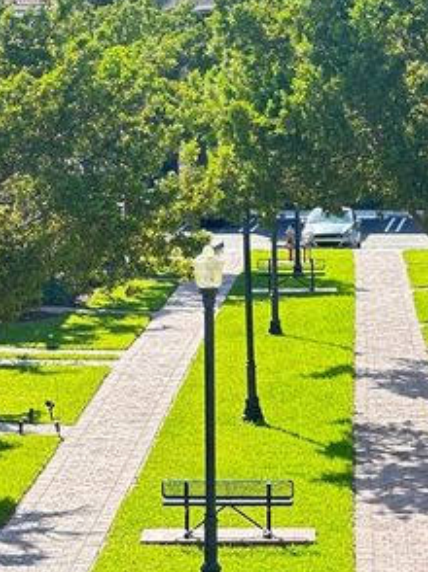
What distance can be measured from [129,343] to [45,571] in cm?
1653

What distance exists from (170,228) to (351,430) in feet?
25.2

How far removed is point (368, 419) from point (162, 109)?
8.76 m

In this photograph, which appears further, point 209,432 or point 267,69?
point 267,69

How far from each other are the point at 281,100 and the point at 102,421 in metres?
6.41

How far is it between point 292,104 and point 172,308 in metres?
16.0

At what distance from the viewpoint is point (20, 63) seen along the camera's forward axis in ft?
69.6

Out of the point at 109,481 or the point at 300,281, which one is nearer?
the point at 109,481

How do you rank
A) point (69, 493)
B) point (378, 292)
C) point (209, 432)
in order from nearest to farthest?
1. point (209, 432)
2. point (69, 493)
3. point (378, 292)

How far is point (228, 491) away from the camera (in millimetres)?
22314

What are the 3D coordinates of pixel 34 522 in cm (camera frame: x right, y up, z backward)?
(-240, -316, -2255)

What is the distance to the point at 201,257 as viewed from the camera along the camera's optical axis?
1847cm

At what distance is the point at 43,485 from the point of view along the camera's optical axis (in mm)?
24592

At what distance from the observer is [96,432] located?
91.6ft

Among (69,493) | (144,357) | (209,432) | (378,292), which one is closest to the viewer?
(209,432)

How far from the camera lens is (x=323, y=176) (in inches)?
1051

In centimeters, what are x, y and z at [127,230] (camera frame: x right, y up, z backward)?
(-105, 67, -2016)

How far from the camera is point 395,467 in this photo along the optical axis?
25.0m

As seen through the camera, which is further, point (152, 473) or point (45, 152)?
point (152, 473)

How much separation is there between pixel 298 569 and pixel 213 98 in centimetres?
1101

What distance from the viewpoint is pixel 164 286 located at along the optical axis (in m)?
45.1

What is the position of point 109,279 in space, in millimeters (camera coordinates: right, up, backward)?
(-1308, 88, -20997)

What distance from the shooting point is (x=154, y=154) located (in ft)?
68.0
